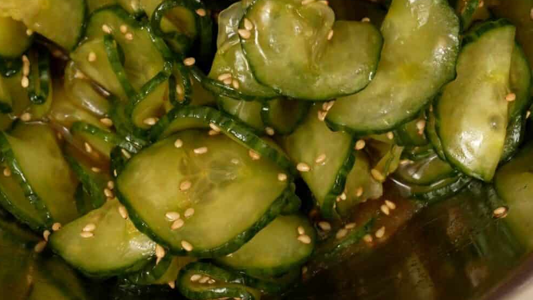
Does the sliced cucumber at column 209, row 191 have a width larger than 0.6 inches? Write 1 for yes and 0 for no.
1
